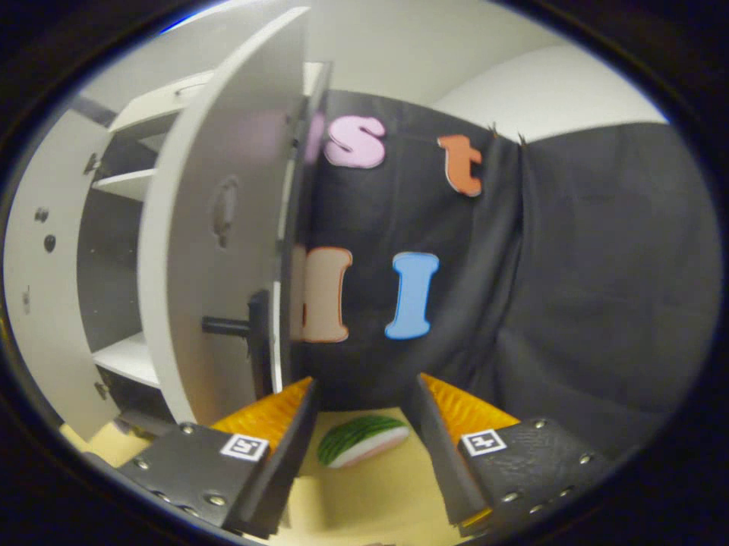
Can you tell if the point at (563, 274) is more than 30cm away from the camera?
yes
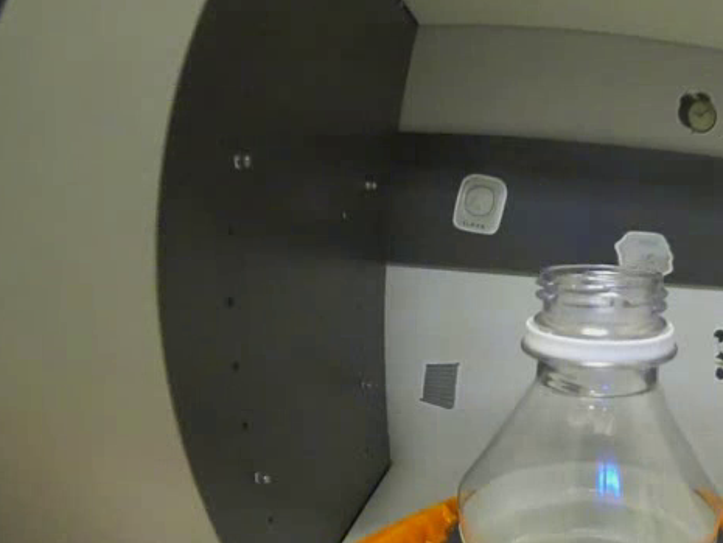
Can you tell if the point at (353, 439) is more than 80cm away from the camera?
no
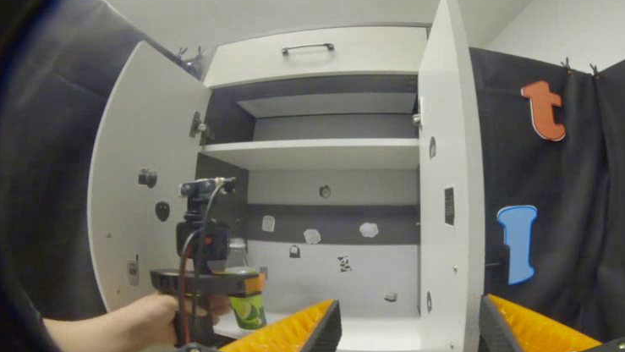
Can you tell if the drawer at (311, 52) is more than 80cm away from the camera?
no
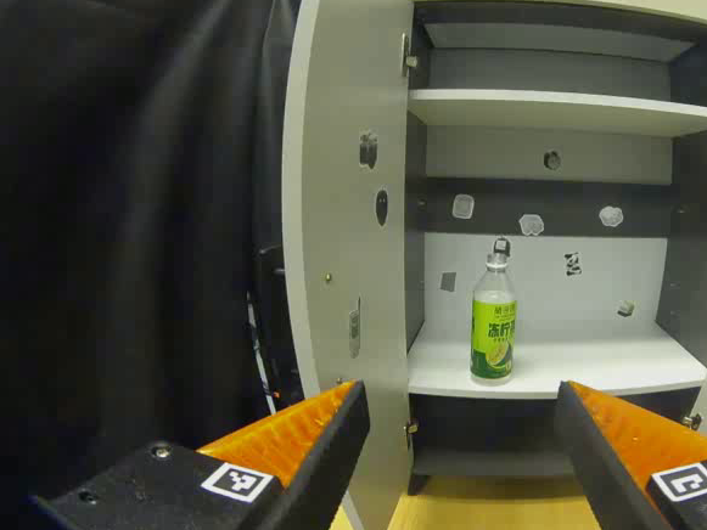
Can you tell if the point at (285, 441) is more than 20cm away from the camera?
no
